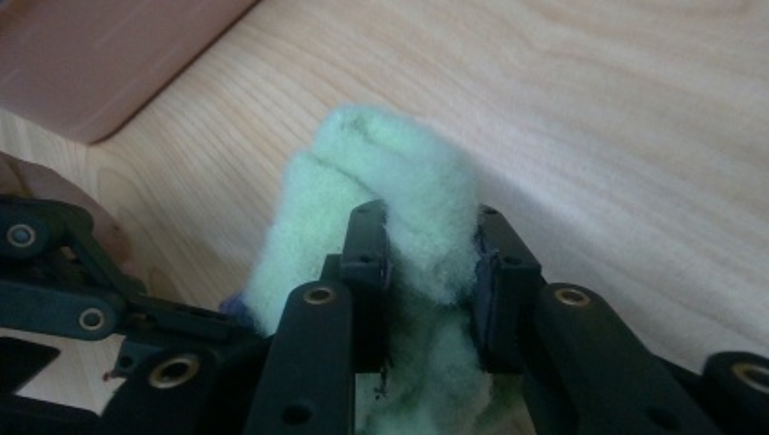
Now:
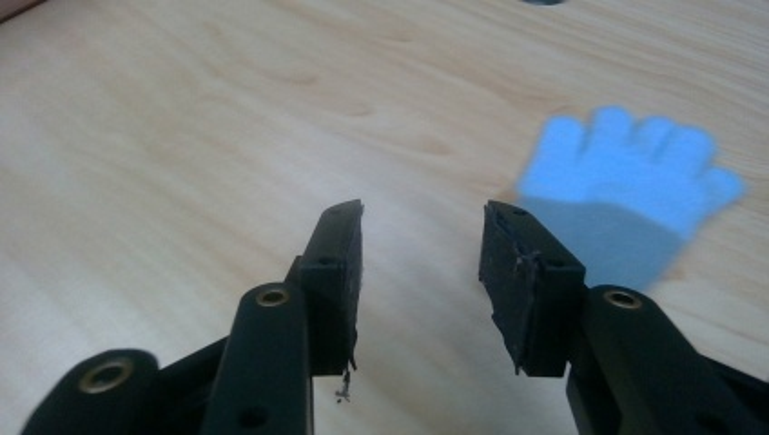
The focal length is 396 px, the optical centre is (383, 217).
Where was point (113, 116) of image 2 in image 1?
[415, 94]
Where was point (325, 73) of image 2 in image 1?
out of view
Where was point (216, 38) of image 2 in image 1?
out of view
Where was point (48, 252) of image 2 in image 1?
hidden
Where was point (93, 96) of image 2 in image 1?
[384, 69]
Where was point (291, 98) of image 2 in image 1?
[703, 44]
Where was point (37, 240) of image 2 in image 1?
hidden
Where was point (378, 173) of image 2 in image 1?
out of view
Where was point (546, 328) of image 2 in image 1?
on the gripper
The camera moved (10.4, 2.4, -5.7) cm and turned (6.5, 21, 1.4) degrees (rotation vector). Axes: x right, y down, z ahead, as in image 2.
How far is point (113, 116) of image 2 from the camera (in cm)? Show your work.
Match in image 1: (415, 94)
Lens distortion: small
Without the rotation = (415, 94) rotated by (-6.5, -21, -1.4) degrees = (265, 139)
Shift in x = 265 - 113 = 152 px
Pixels from centre = 265 - 383 = -118 px
Depth = (focal length * move right - pixels from centre * move ahead) / shift = (396 * 10.4 - (-118) * (-5.7)) / 152 = (4118.4 - 672.6) / 152 = 3445.8 / 152 = 22.7 cm
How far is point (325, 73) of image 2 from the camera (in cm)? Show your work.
Match in image 1: out of view, so can't triangulate
Depth by eye: about 23.5 cm
